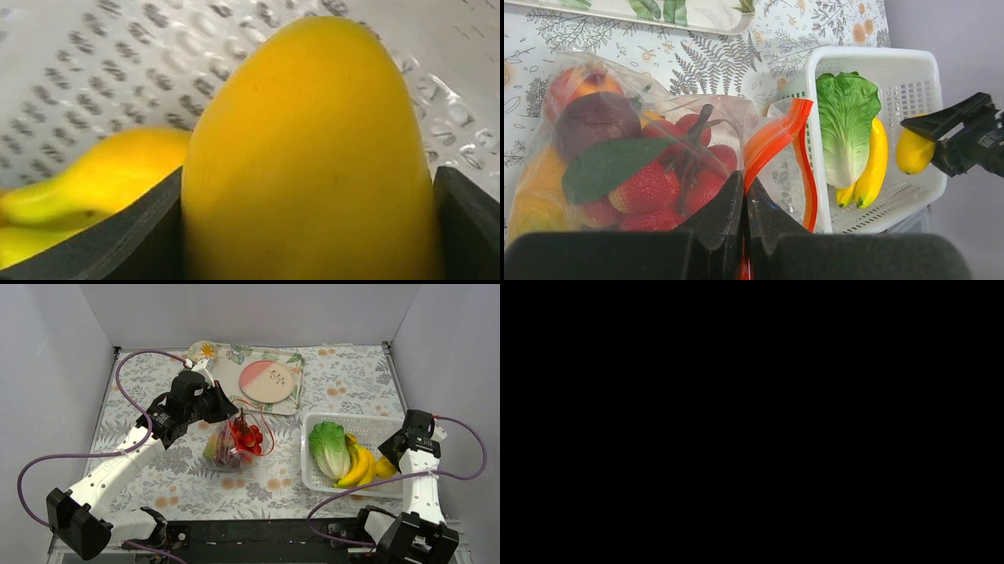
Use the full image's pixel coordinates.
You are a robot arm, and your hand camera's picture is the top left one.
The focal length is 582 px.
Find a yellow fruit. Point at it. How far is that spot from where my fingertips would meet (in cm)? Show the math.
Where the fingertips would meet: pixel (322, 180), depth ≈ 14.9 cm
Yellow fruit: pixel (306, 143), depth ≈ 10.5 cm
Forward = object depth − fingertip depth = 10.5 − 14.9 = -4.4 cm
Right of the fingertips ≈ -0.3 cm
Down from the fingertips ≈ -1.2 cm
Straight-line distance = √(forward² + right² + down²) = √((-4.4)² + (-0.3)² + (-1.2)²) = 4.6 cm
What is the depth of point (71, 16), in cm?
22.1
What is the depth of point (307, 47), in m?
0.116
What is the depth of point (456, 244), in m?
0.116
